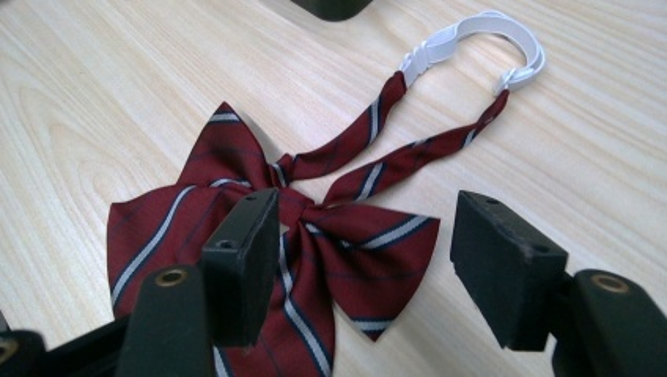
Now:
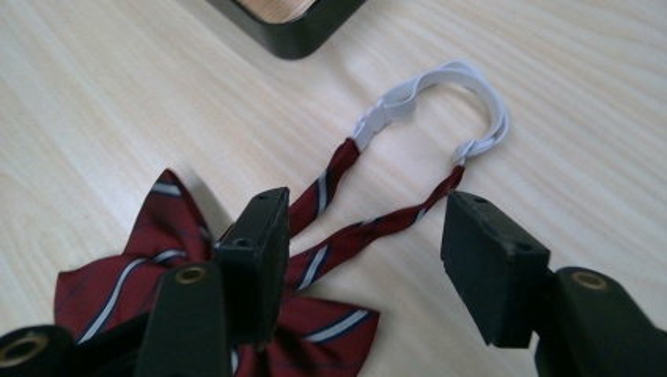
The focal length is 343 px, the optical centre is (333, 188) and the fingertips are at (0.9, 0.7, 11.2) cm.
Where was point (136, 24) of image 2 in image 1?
out of view
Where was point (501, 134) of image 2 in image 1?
[538, 65]
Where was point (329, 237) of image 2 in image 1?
[384, 157]
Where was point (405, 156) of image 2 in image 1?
[448, 95]
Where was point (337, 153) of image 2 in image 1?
[388, 84]
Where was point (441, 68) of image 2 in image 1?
[478, 15]
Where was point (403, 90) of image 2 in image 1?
[443, 34]
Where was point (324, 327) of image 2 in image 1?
[386, 231]
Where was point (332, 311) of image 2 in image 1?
[393, 217]
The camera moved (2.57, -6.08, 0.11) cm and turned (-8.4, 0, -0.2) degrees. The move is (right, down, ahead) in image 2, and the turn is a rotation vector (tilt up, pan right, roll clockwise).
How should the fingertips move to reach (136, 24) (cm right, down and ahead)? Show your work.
In image 1: out of view, so can't triangulate
Depth ≈ 21.0 cm
Right of the camera ≈ -12.2 cm
Down from the camera ≈ -10.2 cm
Offset = (right, down, depth) - fingertips = (-12.2, -10.2, 21.0) - (0.9, 0.7, 11.2) = (-13.1, -10.9, 9.8) cm
Would closing now pinch that exact spot? no
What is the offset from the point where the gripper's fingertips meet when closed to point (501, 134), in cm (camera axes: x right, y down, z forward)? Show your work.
In image 1: (538, 65)
Lens distortion: small
With the camera's turn undone = (538, 65) rotated by (8.4, 0, 0.2) degrees = (552, 5)
Shift in y = 5 - 134 = -129 px
Pixels from centre = 5 - 188 = -183 px
Depth = (focal length · move down - pixels from centre · move ahead) / shift = (343 · (-6.08) - (-183) · 0.11) / (-129) = (-2085.44 - (-20.13)) / (-129) = -2065.31 / (-129) = 16.0 cm
Right of the camera = (x - centre x) · depth / focal length = (501 - 333) · 16.0 / 343 = 7.8 cm
Down from the camera = (y - centre y) · depth / focal length = (134 - 188) · 16.0 / 343 = -2.5 cm
Offset = (right, down, depth) - fingertips = (7.8, -2.5, 16.0) - (0.9, 0.7, 11.2) = (6.9, -3.2, 4.8) cm
Would closing now pinch that exact spot? no
